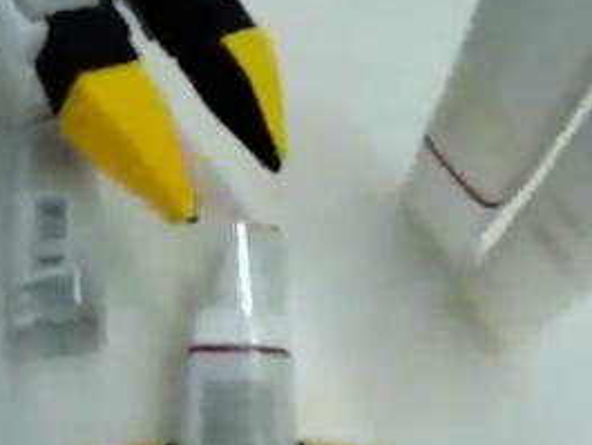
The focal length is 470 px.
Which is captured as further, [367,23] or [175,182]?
[367,23]

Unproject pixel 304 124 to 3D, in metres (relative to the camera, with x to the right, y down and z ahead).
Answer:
(0.005, -0.048, 0.226)

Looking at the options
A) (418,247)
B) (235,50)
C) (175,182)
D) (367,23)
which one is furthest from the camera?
(367,23)

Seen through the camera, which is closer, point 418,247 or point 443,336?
point 443,336

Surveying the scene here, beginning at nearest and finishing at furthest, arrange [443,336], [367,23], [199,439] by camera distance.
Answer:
[199,439], [443,336], [367,23]

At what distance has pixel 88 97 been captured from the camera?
0.109 m

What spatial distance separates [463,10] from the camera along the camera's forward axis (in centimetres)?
36.8

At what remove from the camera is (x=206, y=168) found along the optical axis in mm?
195

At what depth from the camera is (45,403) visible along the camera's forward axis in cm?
12.4

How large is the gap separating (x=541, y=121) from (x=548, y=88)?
0.011m

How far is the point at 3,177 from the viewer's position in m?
0.172

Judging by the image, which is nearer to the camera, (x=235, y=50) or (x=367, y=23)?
(x=235, y=50)

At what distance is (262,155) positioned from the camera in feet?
0.511

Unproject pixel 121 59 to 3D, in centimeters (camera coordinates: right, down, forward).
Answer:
(-4.6, -4.5, 11.5)

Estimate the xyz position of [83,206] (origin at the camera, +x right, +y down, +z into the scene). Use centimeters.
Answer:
(-8.4, -0.7, 17.2)

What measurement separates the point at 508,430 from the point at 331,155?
141 millimetres

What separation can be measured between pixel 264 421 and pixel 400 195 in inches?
4.97

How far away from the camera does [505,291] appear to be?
147 millimetres

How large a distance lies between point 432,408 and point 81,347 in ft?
0.396

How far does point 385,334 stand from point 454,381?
0.031m

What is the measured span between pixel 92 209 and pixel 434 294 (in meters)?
0.138

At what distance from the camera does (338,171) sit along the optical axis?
0.689 ft

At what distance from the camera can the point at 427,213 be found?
0.181 metres
